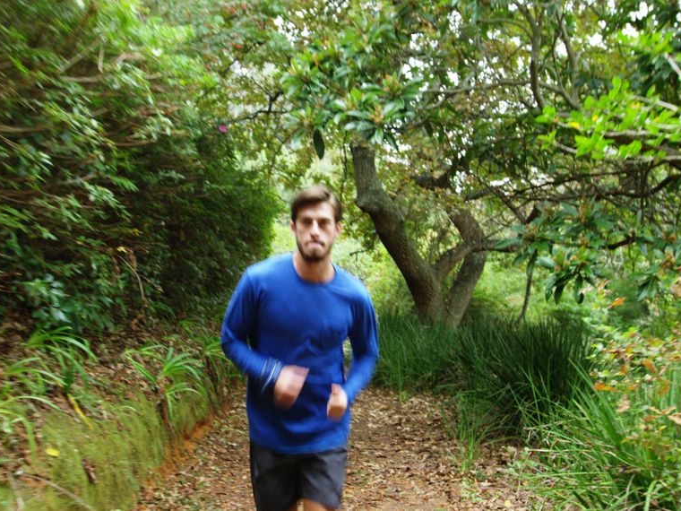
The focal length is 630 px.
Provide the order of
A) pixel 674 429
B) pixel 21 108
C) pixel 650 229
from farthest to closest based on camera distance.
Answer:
pixel 650 229
pixel 21 108
pixel 674 429

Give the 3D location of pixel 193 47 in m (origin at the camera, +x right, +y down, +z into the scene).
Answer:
(-1.71, -2.44, 7.31)

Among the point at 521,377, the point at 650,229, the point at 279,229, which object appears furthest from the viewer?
the point at 279,229

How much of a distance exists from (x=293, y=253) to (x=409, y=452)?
13.4ft

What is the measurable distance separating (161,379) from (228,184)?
10.9ft

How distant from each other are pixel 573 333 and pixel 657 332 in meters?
0.78

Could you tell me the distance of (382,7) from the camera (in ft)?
20.0

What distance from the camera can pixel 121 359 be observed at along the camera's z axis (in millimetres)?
5263

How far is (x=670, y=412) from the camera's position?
329 centimetres

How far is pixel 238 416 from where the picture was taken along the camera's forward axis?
7215mm

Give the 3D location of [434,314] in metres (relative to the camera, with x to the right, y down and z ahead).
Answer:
(1.57, 0.99, 10.69)

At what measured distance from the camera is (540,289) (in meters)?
11.9

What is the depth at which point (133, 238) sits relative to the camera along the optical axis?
595 cm

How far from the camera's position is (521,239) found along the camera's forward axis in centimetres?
476

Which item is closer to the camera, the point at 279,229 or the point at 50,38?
the point at 50,38

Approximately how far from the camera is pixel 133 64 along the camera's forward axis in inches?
192

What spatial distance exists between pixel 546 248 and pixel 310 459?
2593 millimetres

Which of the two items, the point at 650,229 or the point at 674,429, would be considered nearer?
the point at 674,429

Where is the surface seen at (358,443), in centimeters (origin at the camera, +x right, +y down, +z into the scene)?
(19, 201, 676)

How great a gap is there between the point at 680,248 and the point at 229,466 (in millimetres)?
4092

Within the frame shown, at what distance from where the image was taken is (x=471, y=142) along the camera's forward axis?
7.20 metres

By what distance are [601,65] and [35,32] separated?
568 cm

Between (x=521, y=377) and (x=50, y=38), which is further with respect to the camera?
(x=521, y=377)
